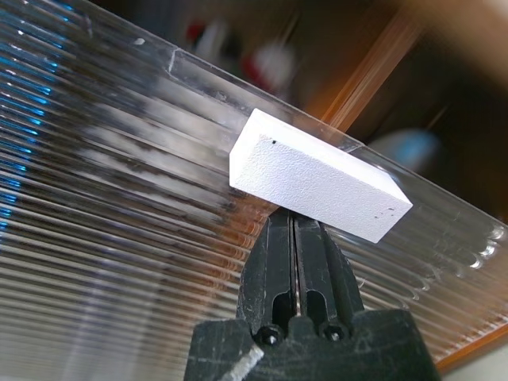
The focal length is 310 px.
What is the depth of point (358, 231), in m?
0.111
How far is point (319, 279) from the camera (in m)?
0.076
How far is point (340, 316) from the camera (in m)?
0.069
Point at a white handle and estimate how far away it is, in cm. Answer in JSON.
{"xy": [317, 174], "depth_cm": 9.6}
